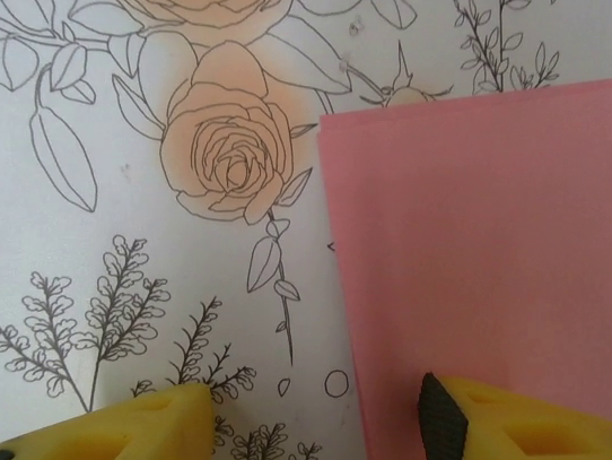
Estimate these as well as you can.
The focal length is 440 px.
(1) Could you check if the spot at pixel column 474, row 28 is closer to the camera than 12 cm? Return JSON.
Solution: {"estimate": true}
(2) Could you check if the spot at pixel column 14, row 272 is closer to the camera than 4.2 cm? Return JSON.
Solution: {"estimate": false}
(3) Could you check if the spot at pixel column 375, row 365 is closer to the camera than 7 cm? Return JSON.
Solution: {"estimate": false}
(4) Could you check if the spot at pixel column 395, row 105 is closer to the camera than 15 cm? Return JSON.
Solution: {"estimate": true}
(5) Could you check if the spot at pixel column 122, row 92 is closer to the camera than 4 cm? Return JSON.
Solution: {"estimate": false}
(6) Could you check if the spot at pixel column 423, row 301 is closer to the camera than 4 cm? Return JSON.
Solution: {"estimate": false}
